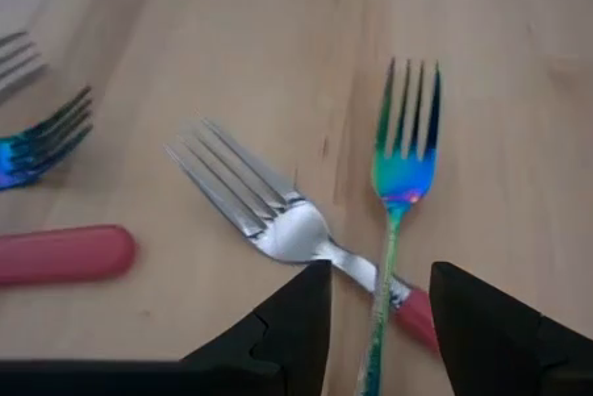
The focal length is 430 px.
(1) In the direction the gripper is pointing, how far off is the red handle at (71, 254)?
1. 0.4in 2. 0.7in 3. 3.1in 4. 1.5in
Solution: 4
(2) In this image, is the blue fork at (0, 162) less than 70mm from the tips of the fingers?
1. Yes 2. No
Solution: 2
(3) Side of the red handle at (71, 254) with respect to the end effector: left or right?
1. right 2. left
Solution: 2
